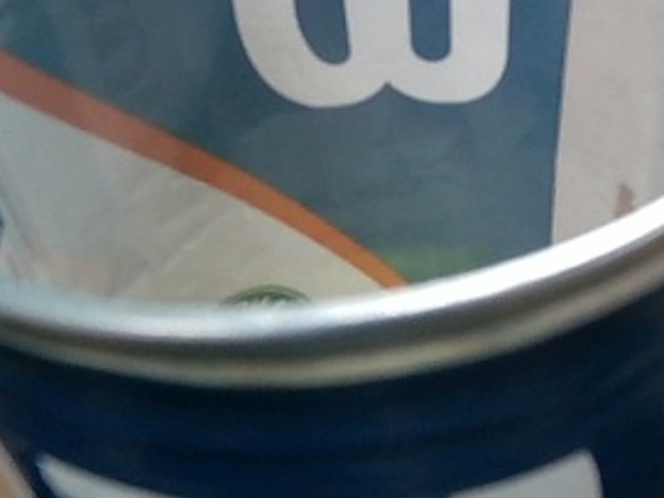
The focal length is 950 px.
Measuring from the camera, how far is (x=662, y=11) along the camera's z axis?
4.60 inches

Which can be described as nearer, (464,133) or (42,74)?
(42,74)

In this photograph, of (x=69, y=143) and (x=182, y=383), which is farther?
(x=69, y=143)

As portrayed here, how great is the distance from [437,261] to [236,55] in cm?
4.7

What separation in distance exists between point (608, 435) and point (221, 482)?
3.0 centimetres

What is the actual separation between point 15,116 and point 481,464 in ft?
0.259

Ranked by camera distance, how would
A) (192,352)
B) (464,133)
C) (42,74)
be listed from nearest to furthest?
1. (192,352)
2. (42,74)
3. (464,133)

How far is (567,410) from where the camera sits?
7.2cm

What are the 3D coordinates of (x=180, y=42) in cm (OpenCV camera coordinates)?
(-2.1, -3.0, 13.8)

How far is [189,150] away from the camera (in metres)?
0.147

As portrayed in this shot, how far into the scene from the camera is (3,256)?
4.79 inches

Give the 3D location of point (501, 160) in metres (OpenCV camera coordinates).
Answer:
(0.027, -0.014, 0.147)

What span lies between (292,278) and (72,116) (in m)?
0.046

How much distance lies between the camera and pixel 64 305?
0.067 m

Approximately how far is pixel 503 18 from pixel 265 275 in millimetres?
57

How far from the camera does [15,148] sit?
0.408ft

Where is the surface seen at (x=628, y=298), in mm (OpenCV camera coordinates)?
(21, 4, 67)

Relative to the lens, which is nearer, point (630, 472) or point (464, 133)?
point (630, 472)

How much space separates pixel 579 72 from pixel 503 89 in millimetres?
13

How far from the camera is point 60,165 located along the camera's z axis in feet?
0.432

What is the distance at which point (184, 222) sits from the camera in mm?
151

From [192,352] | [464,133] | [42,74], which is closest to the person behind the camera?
[192,352]

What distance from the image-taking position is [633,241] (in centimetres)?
6.5
